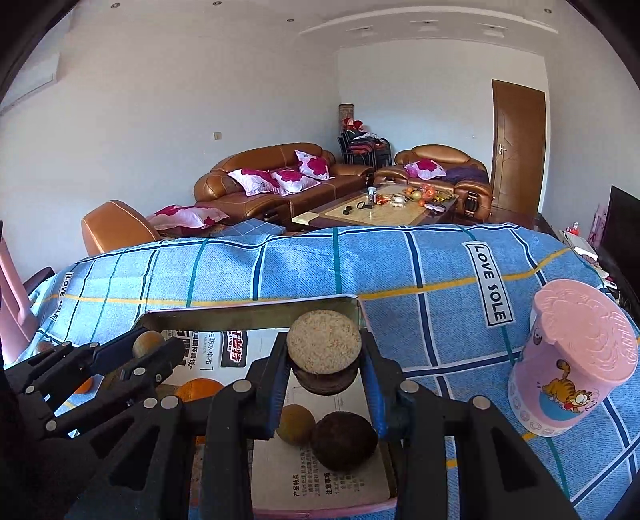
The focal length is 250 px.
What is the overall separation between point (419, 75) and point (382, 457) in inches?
172.88

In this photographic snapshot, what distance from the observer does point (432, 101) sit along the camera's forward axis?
281.8cm

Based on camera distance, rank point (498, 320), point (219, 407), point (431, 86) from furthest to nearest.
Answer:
point (431, 86)
point (498, 320)
point (219, 407)

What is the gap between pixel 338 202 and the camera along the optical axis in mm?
1672

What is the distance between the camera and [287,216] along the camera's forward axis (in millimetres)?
2010

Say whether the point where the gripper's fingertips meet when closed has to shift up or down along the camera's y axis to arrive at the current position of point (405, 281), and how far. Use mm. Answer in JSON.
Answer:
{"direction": "up", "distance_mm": 31}

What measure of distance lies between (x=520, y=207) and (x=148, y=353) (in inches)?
171.08

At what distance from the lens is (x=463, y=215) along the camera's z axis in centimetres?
247.5

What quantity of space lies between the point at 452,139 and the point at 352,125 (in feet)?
5.220

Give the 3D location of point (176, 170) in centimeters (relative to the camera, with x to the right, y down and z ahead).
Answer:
(-141.6, -102.2, 192.1)

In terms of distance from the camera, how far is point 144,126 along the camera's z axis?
1.466m

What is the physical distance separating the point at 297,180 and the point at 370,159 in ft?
5.108

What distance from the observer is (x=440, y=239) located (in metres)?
0.237

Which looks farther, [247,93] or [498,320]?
[247,93]

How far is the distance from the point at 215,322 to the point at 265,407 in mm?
150

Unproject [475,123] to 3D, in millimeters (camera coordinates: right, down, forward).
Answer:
(2295, -2287, 2621)

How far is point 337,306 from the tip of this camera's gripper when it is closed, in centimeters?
6.9

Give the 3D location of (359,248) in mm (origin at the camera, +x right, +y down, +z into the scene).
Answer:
(37, -27, 243)

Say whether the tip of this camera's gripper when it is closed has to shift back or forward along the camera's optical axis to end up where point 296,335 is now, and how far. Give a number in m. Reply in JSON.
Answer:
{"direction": "back", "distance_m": 0.025}

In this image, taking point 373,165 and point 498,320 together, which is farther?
point 373,165

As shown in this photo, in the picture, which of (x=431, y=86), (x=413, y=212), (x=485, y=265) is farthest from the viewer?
(x=431, y=86)

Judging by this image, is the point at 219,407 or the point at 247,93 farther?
the point at 247,93

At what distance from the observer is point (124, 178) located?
1503 millimetres

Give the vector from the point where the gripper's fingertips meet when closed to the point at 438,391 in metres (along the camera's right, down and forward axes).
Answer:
(0.085, 0.049, 0.024)

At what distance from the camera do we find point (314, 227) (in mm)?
1386

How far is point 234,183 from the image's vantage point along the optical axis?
2.065 meters

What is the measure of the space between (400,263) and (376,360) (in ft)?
0.508
